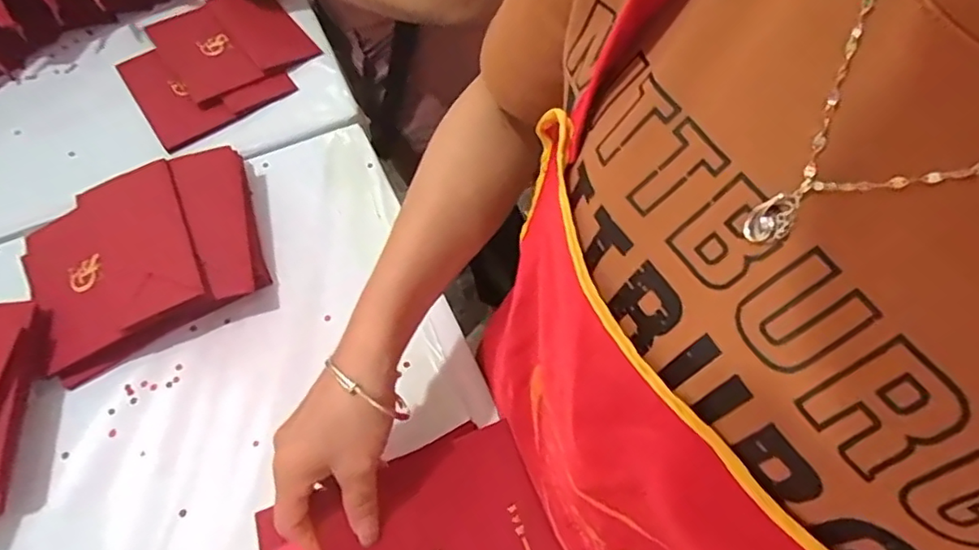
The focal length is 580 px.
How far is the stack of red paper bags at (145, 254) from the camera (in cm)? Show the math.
Edge pixels: (37, 306), (251, 193)
Physical size ≈ 19.8 cm
Size in the image = √((251 − 37)² + (306 − 193)²) = 242 px
Distance = focal length × physical size / size in the image = 580 × 19.8 / 242 = 47.5 cm
